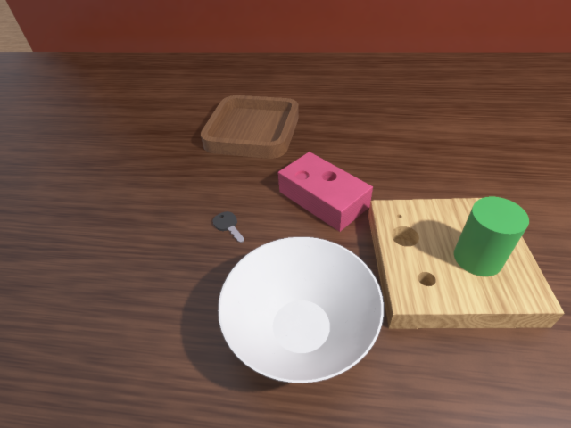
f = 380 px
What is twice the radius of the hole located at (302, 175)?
About 0.014 metres
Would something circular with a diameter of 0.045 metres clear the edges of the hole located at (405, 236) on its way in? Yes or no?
No
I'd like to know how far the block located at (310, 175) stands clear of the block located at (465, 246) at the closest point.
About 0.006 metres
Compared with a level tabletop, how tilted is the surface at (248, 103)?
About 87 degrees
